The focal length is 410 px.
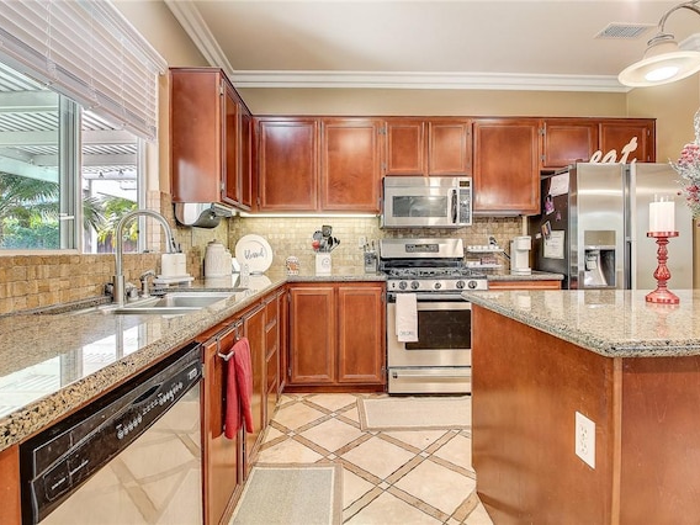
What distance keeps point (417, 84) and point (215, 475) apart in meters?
3.49

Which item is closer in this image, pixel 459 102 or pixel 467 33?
pixel 467 33

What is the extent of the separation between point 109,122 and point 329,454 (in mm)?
2111

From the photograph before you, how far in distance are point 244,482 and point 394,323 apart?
1579 mm

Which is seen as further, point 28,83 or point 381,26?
point 381,26

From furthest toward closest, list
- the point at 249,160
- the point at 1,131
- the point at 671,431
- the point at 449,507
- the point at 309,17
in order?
the point at 249,160 → the point at 309,17 → the point at 449,507 → the point at 1,131 → the point at 671,431

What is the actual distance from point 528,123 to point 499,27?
91 cm

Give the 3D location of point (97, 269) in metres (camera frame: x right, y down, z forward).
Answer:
(-1.12, 0.03, 1.84)

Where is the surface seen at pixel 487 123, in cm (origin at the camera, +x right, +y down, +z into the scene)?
(119, -120, 356)

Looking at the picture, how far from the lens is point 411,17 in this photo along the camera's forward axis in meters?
2.82

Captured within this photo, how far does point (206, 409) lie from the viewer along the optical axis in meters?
1.38

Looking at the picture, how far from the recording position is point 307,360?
126 inches

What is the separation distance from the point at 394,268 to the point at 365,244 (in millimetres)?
414

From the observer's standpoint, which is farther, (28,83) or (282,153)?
(282,153)

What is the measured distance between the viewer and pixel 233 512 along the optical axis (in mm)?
1799

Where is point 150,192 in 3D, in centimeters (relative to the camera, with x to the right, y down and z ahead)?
(-119, -42, 247)

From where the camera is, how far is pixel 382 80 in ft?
12.3

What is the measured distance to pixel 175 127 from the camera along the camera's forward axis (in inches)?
103

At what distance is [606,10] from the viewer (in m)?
2.76

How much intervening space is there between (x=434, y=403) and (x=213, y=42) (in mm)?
3157

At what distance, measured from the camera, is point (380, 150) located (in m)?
3.53

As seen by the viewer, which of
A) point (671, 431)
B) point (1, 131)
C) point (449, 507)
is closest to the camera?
point (671, 431)

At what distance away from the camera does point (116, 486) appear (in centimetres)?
84
